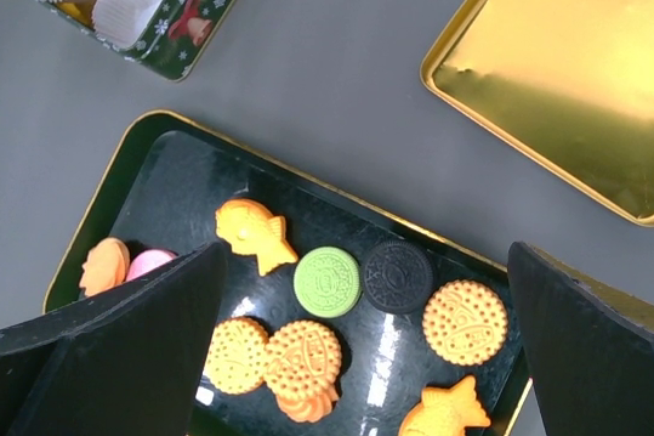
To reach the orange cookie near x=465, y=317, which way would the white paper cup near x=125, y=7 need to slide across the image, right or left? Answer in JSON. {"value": "right"}
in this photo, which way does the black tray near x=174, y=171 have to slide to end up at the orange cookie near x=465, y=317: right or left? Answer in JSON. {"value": "right"}
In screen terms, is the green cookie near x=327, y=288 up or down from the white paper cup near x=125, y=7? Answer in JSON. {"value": "down"}
